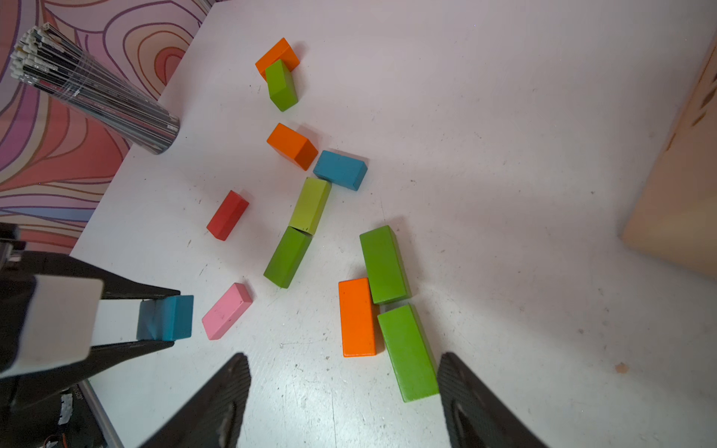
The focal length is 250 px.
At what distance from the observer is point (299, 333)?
0.26 m

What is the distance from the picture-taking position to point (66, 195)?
1.707 feet

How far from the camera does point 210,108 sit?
464 mm

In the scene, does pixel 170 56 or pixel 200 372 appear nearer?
pixel 200 372

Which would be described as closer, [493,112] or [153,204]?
[493,112]

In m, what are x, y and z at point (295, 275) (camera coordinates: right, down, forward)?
(-0.058, 0.055, 0.287)

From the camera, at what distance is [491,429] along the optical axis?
0.06 m

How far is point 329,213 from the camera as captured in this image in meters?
0.29

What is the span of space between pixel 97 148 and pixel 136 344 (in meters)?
0.57

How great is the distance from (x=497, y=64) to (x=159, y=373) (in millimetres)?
529

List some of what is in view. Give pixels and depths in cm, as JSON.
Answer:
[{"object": "held blue block", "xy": [172, 316], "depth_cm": 19.0}, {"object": "back green block", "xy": [281, 84], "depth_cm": 35.4}, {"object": "dark green block", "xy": [288, 256], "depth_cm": 28.1}, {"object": "lime block", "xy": [310, 204], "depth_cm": 29.1}, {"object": "back orange block", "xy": [277, 56], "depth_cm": 37.9}, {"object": "loose blue block", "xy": [340, 170], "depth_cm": 28.9}]

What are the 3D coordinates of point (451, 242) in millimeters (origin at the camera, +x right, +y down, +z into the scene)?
(98, 16, 233)

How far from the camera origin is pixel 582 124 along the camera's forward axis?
0.22 meters

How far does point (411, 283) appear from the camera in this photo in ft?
0.77

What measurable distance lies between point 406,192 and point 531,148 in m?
0.12

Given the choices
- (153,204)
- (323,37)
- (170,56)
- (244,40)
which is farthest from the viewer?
(170,56)

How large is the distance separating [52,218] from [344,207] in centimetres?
64.2

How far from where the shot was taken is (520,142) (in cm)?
23.6
